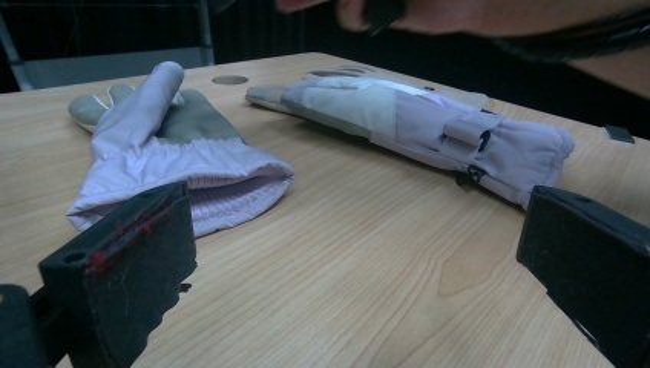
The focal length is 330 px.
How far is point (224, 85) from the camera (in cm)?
44.6
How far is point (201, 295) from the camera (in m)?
0.158
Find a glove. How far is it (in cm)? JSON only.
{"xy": [506, 152], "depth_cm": 23.6}
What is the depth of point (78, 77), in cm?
115.6
